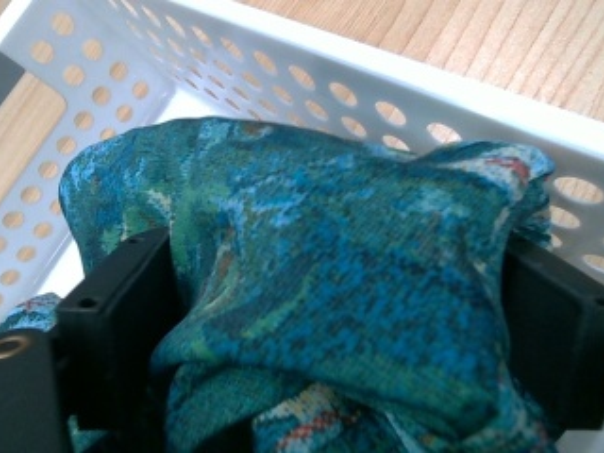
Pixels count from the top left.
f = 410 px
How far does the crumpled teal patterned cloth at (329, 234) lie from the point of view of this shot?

0.064 metres

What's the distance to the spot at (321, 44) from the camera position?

0.095 metres

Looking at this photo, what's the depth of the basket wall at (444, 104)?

0.084 metres

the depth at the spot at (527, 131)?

0.076 metres

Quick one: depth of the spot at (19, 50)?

0.149 metres

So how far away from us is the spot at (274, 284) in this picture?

0.062 metres

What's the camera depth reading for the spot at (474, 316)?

0.060 metres

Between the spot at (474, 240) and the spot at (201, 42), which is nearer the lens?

the spot at (474, 240)

